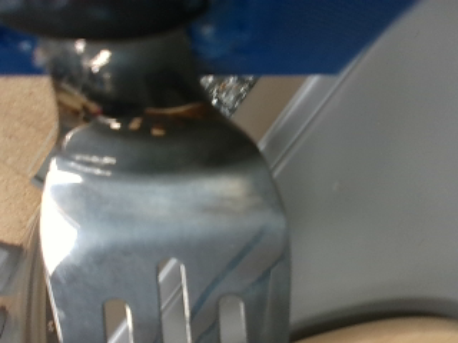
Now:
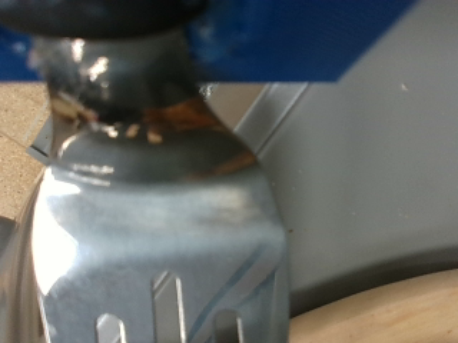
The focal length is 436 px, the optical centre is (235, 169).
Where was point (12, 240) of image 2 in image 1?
[20, 268]
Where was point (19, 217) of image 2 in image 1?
[26, 243]
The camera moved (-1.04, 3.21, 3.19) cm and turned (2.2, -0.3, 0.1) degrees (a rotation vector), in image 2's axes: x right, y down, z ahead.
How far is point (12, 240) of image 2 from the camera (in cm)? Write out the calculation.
Match in image 1: (20, 268)
Lens distortion: small
Corrected for the turn = (20, 268) rotated by (-2.2, 0.3, -0.1) degrees = (21, 286)
Disparity in y = 286 - 240 = 46 px
Pixels from centre = 286 - 169 = 117 px
Depth = (focal length * move down - pixels from centre * move ahead) / disparity = (436 * 3.21 - 117 * 3.19) / 46 = (1399.56 - 373.23) / 46 = 1026.33 / 46 = 22.3 cm
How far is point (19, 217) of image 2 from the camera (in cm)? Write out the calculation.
Match in image 1: (26, 243)
Lens distortion: small
Corrected for the turn = (26, 243) rotated by (-2.2, 0.3, -0.1) degrees = (27, 261)
Disparity in y = 261 - 217 = 44 px
Pixels from centre = 261 - 169 = 92 px
Depth = (focal length * move down - pixels from centre * move ahead) / disparity = (436 * 3.21 - 92 * 3.19) / 44 = (1399.56 - 293.48) / 44 = 1106.08 / 44 = 25.1 cm
